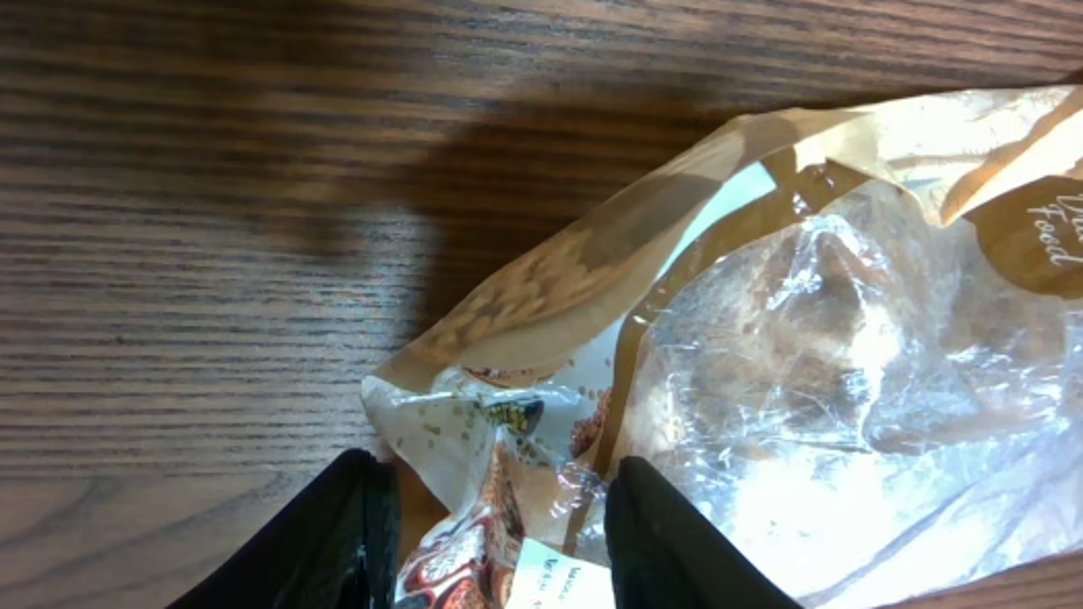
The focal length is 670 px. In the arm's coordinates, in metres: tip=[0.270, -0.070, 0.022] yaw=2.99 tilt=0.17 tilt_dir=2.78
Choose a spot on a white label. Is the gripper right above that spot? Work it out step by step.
White label: pixel (554, 587)
Going straight down, the gripper lands at: (489, 486)
Error right in the picture: about 0.008 m
Error up in the picture: about -0.011 m
Picture right, in the arm's axes = (cos(yaw), sin(yaw)) = (cos(2.99), sin(2.99)) = (-0.989, 0.151)
Picture up, in the arm's axes = (-sin(yaw), cos(yaw)) = (-0.151, -0.989)
Move = error right * picture right + error up * picture up = 0.008 * (-0.989, 0.151) + (-0.011) * (-0.151, -0.989) = (-0.006, 0.012) m
Goal = tip + move = (0.270, -0.070) + (-0.006, 0.012) = (0.264, -0.058) m
Length of the move = sqrt((-0.006)^2 + 0.012^2) = 0.013 m
Lined up (within 0.02 m)? 0.013 < 0.02, so yes
